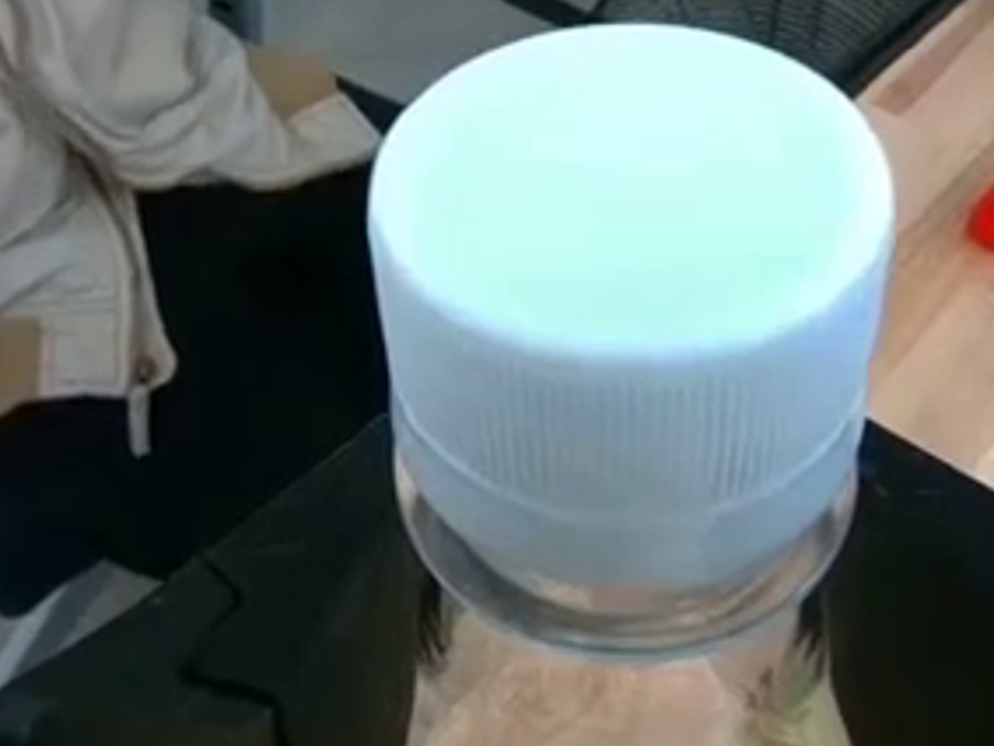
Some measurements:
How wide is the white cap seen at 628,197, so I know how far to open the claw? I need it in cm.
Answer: 2.8
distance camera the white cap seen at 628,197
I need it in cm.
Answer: 6.3
